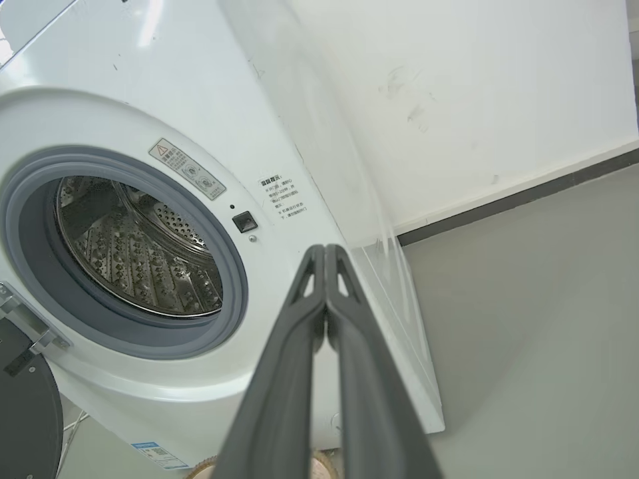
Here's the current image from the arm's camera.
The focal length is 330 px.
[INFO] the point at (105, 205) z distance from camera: 75.4 centimetres
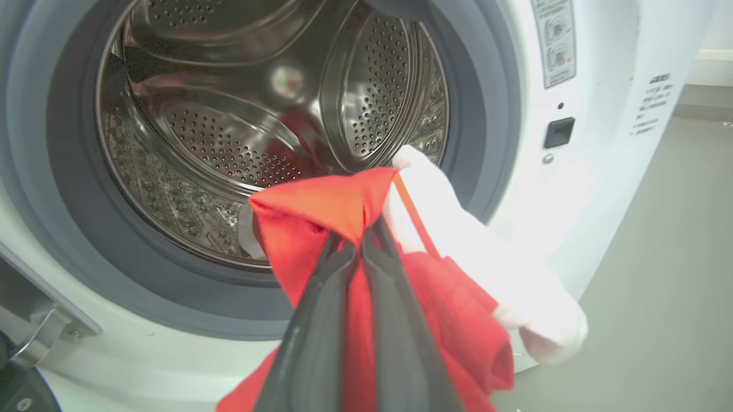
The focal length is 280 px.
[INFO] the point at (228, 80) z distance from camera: 49.4 centimetres
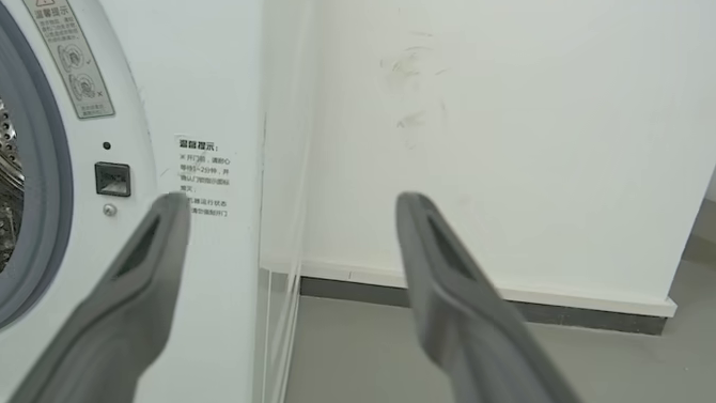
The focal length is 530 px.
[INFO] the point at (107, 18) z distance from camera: 27.5 centimetres
